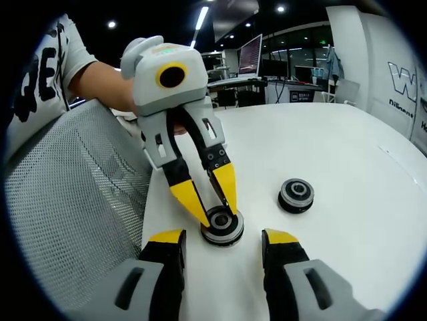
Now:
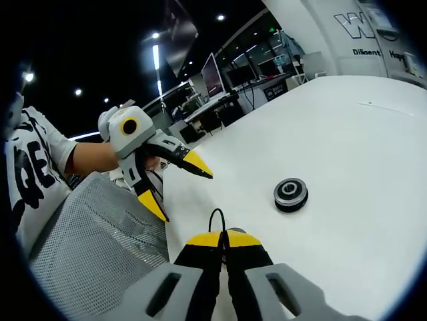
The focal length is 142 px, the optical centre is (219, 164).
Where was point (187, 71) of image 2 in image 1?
[224, 43]
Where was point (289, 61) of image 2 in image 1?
[326, 77]
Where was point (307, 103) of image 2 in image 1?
[331, 121]
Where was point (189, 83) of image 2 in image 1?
[222, 54]
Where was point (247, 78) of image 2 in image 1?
[279, 73]
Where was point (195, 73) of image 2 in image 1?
[231, 48]
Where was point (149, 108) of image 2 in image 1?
hidden
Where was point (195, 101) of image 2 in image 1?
[219, 73]
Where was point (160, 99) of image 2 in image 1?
hidden
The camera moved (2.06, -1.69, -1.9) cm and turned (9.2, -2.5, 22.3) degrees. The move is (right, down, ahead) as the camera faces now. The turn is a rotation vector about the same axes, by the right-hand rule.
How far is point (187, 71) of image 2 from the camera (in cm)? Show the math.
In image 1: (224, 43)
Lens distortion: too large to triangulate
Depth by eye ≈ 431.9 cm
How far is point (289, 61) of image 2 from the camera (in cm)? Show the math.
In image 1: (326, 77)
Lens distortion: too large to triangulate
Depth by eye ≈ 165.7 cm
